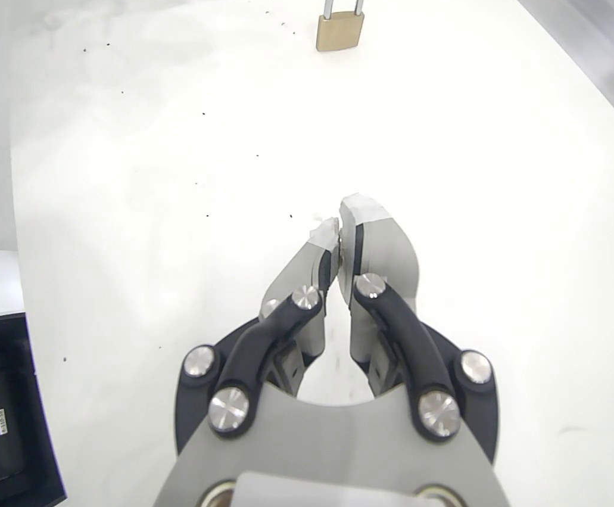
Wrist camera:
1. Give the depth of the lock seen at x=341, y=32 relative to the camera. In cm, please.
22.9 cm
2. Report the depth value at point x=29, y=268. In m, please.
0.175 m
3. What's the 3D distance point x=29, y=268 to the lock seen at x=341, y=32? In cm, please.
29.5 cm
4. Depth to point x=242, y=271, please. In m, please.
0.183 m
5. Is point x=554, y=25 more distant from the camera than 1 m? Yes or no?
yes
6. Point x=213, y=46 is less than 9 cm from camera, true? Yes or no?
no
